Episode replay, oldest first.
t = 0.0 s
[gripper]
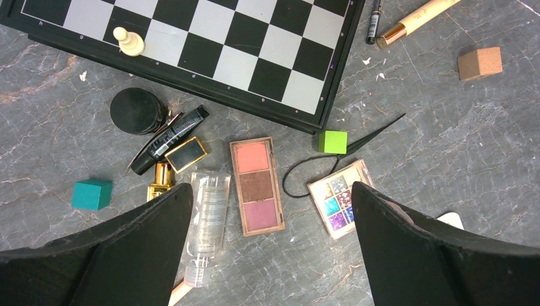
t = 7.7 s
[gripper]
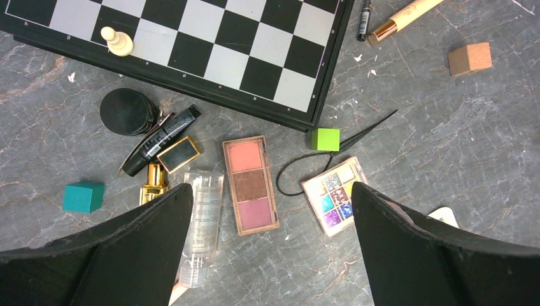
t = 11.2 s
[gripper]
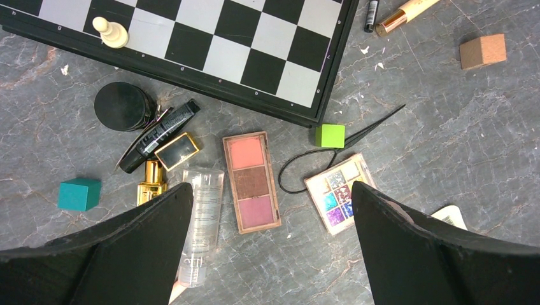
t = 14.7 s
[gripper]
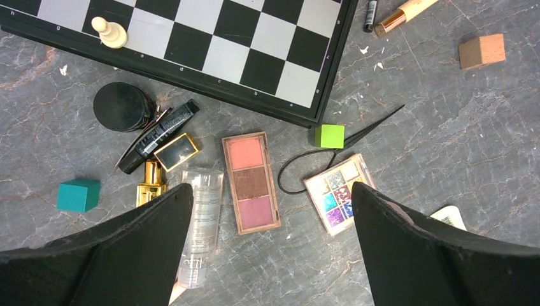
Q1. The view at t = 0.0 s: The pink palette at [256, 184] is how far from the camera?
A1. Its depth is about 12.1 in.

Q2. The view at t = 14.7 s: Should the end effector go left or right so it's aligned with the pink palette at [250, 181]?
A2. The answer is left.

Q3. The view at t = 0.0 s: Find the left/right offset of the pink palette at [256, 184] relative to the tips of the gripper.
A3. Something like 0.7 in to the left.

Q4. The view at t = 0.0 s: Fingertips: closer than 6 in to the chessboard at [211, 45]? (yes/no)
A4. No.

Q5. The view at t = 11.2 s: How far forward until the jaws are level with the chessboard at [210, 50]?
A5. Close to 6.0 in.

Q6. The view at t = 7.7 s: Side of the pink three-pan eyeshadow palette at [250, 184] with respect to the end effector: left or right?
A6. Left for the pink three-pan eyeshadow palette at [250, 184].

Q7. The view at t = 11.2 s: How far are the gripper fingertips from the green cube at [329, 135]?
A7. 6.1 in.

